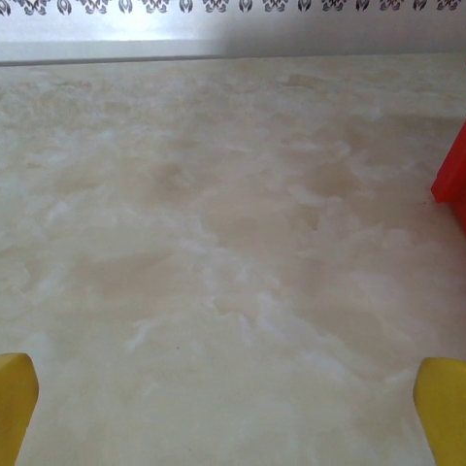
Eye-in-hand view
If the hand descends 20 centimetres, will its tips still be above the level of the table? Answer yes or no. No
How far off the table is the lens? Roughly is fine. 16 centimetres
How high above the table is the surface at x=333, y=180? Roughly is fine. 0 centimetres
